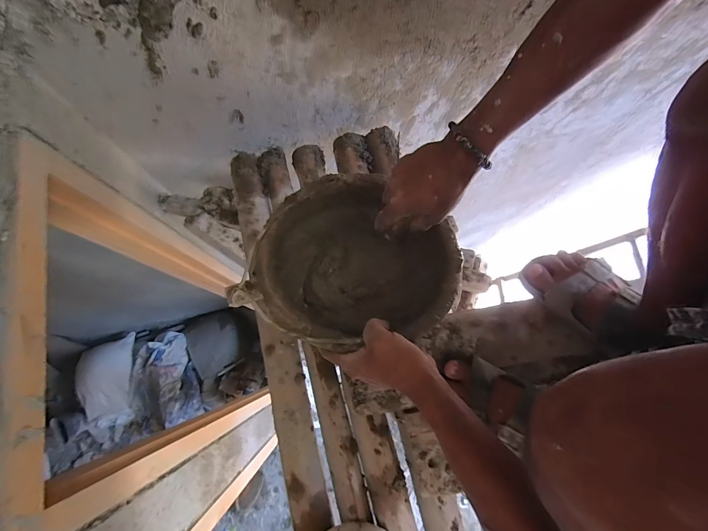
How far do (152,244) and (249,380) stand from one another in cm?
182.5

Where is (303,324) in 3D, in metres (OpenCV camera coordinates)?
(-0.058, 0.068, 0.394)

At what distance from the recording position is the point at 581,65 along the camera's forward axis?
0.297 m

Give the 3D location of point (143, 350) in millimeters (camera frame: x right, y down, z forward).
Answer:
(-1516, 612, 2474)

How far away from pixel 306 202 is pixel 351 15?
0.284 meters

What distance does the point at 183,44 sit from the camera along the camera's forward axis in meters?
0.486

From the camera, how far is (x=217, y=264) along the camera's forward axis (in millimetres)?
1055

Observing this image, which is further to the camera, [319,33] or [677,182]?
[319,33]

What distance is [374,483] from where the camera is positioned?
0.552 m

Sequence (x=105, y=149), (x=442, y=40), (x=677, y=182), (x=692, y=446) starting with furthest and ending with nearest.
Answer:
(x=105, y=149) → (x=442, y=40) → (x=677, y=182) → (x=692, y=446)

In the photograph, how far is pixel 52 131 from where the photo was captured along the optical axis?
1.639 feet

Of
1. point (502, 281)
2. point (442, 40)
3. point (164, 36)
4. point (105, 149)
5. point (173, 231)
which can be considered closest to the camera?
point (164, 36)

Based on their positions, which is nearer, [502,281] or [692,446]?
[692,446]

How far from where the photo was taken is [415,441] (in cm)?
50.8

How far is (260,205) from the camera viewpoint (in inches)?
27.34

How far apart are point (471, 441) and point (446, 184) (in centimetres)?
25.8

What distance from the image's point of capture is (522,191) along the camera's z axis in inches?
54.28

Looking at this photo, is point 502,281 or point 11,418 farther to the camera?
point 502,281

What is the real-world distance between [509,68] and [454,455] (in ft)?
1.226

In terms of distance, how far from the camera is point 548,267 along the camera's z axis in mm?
538

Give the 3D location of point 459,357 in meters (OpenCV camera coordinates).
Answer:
(0.154, 0.135, 0.503)

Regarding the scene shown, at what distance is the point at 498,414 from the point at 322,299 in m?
0.285

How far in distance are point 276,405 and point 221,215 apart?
0.411 meters
